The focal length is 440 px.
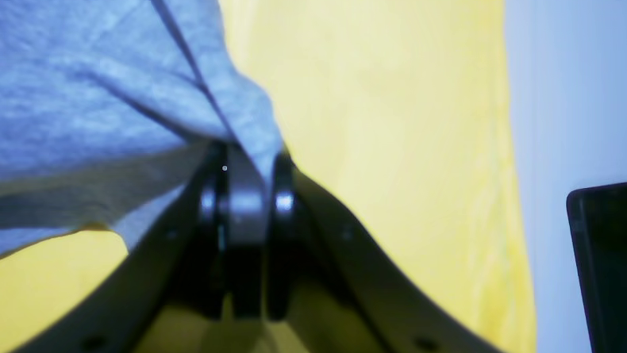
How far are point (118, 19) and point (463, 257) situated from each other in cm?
24.1

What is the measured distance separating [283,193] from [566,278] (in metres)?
0.303

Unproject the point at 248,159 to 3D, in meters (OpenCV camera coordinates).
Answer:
(-0.017, -0.004, 0.110)

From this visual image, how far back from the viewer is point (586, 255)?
341 millimetres

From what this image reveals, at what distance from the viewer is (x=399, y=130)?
0.280m

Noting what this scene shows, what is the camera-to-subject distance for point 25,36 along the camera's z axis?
0.146 m

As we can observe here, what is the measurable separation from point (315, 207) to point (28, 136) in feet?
0.304

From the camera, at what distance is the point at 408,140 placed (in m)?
0.282

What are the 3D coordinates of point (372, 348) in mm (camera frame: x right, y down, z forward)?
(8, 25, 63)

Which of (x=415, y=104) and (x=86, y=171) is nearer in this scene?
(x=86, y=171)

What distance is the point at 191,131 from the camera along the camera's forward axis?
0.126m

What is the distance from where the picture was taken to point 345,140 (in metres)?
0.263

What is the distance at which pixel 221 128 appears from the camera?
12.1 cm

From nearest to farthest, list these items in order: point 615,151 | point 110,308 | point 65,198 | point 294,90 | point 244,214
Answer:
point 110,308 → point 244,214 → point 65,198 → point 294,90 → point 615,151

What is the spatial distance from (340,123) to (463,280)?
0.125 meters

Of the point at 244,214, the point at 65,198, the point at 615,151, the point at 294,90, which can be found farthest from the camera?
the point at 615,151

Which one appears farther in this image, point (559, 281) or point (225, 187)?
point (559, 281)

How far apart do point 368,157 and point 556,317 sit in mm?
182

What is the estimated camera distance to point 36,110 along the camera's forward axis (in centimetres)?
12.2

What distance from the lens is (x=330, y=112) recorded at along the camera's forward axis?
0.854 feet

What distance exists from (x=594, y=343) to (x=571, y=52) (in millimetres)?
216

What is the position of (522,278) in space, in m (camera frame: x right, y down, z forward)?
(0.135, 0.068, 0.306)
